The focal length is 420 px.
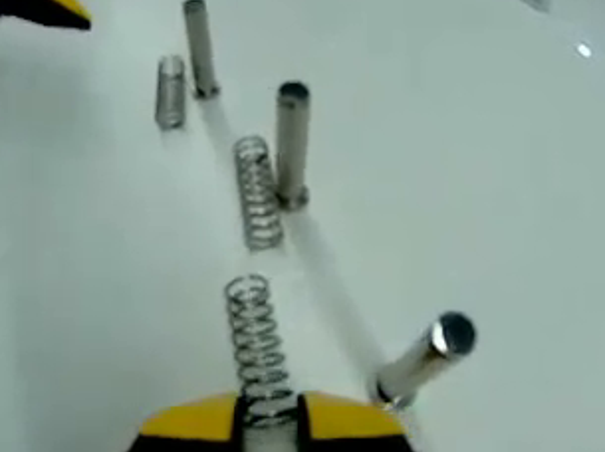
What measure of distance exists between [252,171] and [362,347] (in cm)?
9.2

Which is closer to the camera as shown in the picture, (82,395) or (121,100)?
(82,395)

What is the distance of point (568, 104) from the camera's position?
243mm

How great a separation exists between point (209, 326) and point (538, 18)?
15.88 inches

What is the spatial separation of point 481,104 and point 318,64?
4.09 inches

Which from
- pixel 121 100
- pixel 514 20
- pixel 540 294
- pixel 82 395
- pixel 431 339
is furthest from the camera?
pixel 514 20

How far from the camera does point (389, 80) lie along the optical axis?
238mm

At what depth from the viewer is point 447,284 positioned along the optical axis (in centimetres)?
16.0

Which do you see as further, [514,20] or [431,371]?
[514,20]

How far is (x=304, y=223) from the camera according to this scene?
0.174 metres

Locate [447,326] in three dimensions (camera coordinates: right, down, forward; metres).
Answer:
(0.033, 0.023, 0.089)

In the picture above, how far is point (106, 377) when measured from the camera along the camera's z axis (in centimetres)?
13.0

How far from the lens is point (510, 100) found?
0.237 meters

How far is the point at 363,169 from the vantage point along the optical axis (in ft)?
0.635

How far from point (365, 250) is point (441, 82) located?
0.452ft

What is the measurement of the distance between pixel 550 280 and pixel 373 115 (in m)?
0.124

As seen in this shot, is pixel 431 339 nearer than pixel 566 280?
Yes

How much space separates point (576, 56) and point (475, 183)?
22.5cm

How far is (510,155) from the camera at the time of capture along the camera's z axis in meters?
0.206

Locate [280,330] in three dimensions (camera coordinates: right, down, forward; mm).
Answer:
(-8, 38, 147)

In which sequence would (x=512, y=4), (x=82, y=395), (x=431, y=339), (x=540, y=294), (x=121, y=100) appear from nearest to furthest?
(x=431, y=339) → (x=82, y=395) → (x=540, y=294) → (x=121, y=100) → (x=512, y=4)

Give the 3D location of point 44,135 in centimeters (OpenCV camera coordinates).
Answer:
(-14.5, -4.9, 19.9)

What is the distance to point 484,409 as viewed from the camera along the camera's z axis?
0.430 ft
